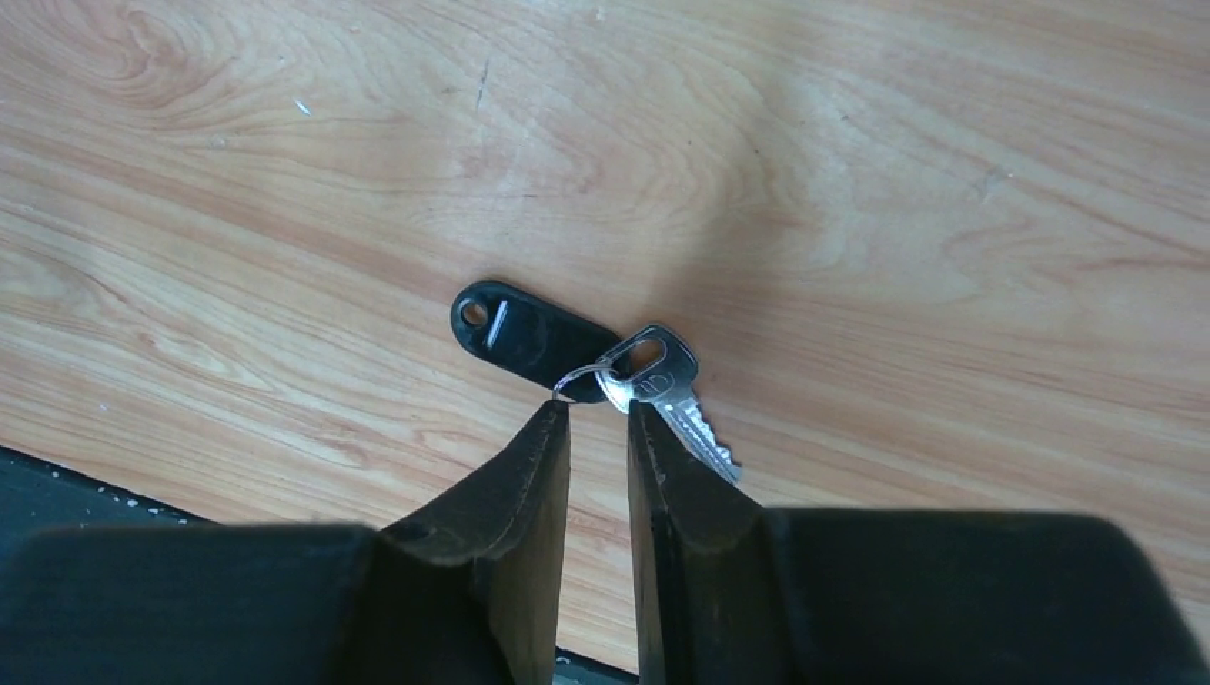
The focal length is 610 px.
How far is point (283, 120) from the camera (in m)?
0.15
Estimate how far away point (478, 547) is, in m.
0.07
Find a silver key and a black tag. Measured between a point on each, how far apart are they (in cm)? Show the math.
Silver key: pixel (672, 393), depth ≈ 15.8 cm
Black tag: pixel (522, 331), depth ≈ 15.8 cm
Difference in the image plane ≈ 4.2 cm
Depth difference = 15.8 - 15.8 = 0.0 cm
Total distance = sqrt(difference in the image plane^2 + depth difference^2) = sqrt(4.2^2 + 0.0^2) = 4.2 cm
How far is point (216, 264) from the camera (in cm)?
17.2
